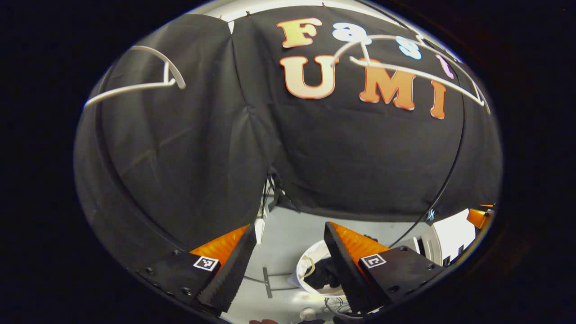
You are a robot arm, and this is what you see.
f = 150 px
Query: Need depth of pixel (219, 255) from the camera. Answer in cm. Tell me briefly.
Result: Depth: 7.7 centimeters.
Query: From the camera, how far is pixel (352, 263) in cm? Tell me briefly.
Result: Maybe 6.6 centimeters.
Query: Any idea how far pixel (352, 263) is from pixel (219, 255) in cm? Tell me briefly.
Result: Straight line: 9.4 centimeters.
